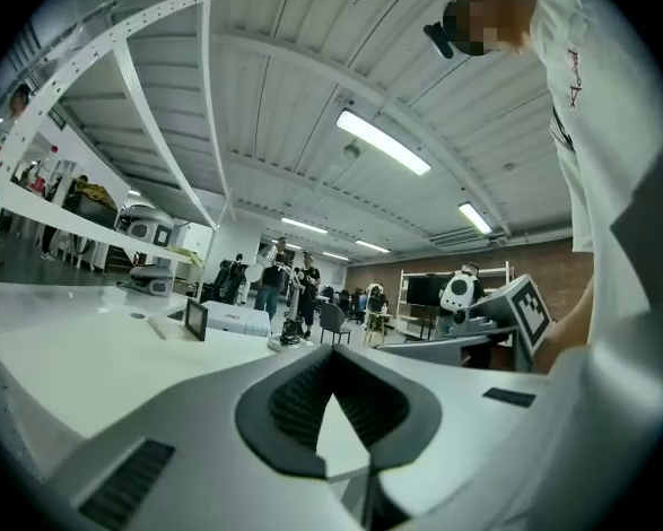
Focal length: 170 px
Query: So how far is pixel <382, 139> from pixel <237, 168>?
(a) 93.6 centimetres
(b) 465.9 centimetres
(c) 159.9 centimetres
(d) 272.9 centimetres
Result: (d)
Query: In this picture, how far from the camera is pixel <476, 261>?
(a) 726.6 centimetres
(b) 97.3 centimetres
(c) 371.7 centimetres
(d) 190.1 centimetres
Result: (c)
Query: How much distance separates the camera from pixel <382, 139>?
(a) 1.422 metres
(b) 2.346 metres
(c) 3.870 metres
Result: (a)
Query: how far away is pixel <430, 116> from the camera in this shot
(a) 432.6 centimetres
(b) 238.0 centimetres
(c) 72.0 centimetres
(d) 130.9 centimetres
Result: (d)
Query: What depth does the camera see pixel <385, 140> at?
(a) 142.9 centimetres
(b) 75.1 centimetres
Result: (a)
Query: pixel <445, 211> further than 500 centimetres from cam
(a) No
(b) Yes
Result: (a)
